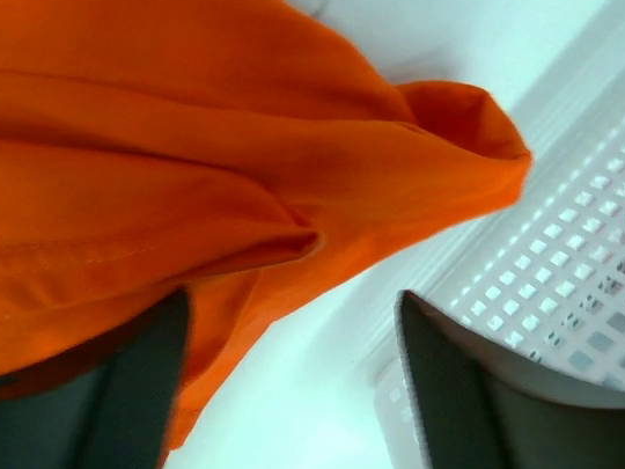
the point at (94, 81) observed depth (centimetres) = 12
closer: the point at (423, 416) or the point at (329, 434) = point at (423, 416)
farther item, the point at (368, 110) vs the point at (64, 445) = point at (368, 110)
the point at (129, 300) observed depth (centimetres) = 14
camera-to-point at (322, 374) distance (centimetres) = 24
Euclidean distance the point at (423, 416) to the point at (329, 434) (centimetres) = 17
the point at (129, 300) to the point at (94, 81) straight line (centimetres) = 7
